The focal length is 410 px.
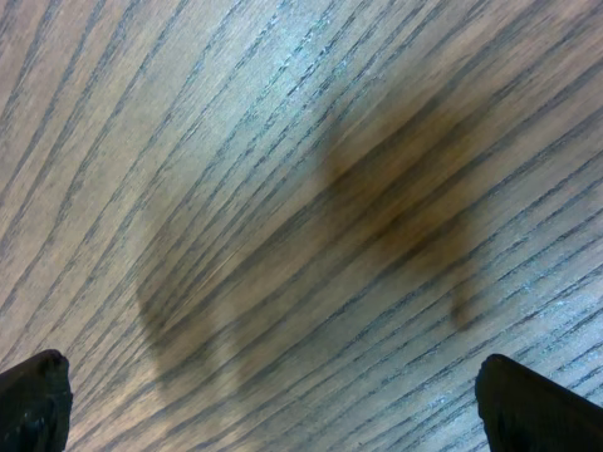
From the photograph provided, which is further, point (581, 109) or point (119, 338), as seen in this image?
point (119, 338)

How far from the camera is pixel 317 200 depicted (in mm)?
108

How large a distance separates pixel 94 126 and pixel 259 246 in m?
0.06

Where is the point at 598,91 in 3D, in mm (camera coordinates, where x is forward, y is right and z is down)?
(92, 65, -30)

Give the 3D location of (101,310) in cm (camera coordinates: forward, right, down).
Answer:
(12.9, -6.5, 2.8)

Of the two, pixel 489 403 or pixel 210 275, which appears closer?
pixel 489 403

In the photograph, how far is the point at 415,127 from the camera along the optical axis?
0.327ft

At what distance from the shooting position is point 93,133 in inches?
4.47

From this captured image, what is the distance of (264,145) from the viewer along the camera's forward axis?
0.11 meters

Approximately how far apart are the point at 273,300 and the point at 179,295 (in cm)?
3.0

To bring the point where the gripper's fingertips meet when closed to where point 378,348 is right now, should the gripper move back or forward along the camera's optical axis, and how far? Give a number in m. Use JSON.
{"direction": "forward", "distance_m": 0.022}

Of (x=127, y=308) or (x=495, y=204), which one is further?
(x=127, y=308)

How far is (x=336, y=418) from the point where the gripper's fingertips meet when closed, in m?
0.04

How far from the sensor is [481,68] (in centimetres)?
9.4

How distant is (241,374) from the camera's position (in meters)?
0.13

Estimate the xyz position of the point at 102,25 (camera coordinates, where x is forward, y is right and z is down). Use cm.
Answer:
(10.5, -5.3, -5.3)

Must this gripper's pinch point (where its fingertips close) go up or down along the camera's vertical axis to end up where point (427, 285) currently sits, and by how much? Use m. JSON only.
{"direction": "up", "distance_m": 0.019}

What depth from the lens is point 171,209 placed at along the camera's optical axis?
0.12 meters

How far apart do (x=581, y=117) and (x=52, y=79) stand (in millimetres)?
136

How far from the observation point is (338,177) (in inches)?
4.17

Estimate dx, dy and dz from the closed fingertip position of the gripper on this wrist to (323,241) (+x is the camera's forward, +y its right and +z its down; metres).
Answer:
(0.016, 0.010, -0.030)

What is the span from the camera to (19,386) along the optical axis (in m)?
0.07

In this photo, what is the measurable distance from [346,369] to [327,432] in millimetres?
24

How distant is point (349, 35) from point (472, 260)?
0.209ft

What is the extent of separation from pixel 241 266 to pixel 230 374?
0.04 m
